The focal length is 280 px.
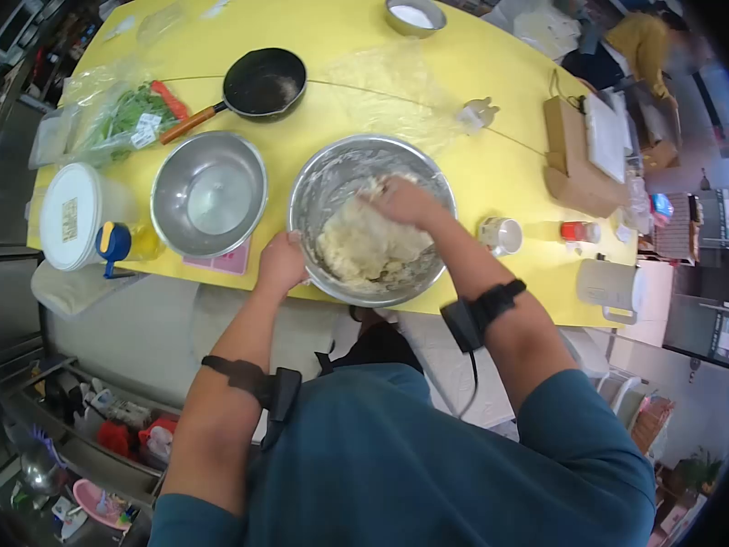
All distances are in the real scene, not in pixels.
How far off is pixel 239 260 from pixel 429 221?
377 mm

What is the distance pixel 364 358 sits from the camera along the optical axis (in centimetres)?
123.9

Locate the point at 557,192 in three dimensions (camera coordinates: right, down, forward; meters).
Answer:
(0.574, -0.237, 0.658)

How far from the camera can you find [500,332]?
302 mm

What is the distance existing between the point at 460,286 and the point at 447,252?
0.05 m

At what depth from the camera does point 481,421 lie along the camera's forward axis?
2.203 feet

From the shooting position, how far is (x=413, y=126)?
0.57 m

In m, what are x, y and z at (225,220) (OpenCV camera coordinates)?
(-0.284, -0.109, 0.517)

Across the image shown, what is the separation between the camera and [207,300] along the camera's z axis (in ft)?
2.10

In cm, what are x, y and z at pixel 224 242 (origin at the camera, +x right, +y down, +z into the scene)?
(-25.7, -5.9, 47.0)

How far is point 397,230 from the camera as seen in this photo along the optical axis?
505mm

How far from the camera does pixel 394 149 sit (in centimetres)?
51.8

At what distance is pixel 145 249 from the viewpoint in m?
0.47

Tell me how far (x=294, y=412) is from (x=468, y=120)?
720 mm

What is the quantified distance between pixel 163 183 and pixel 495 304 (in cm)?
57.7

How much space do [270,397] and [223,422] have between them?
66 millimetres

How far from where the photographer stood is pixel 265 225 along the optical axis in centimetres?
54.2
